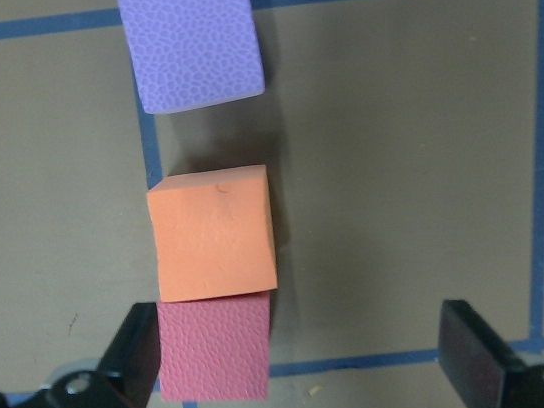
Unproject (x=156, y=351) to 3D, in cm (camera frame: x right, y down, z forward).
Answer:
(-3.5, 4.4, 14.1)

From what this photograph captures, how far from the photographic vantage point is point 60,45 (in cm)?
27.2

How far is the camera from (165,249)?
0.779 ft

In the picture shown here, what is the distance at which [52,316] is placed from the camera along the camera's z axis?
1.009ft

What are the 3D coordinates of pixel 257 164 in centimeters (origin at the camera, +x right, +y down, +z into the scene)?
(-0.9, -2.4, 28.9)

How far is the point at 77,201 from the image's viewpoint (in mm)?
292

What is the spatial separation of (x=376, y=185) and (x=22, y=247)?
0.750 ft

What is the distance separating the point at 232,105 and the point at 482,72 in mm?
151

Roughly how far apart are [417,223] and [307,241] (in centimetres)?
7.1

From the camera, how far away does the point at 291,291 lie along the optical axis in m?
0.307

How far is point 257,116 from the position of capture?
0.929ft

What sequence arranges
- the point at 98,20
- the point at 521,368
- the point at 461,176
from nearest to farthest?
the point at 521,368
the point at 98,20
the point at 461,176

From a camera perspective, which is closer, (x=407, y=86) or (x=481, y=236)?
(x=407, y=86)

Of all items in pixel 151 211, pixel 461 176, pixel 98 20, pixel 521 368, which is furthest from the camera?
pixel 461 176

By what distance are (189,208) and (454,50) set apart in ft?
0.596

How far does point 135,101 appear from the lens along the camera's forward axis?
0.280 m

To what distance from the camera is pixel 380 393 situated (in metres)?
0.324

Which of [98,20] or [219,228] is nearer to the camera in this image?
[219,228]

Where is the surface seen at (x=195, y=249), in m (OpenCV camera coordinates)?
(-0.039, 0.023, 0.238)

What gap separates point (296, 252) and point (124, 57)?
0.159m

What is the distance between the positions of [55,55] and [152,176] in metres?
0.090

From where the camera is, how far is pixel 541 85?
0.283 meters
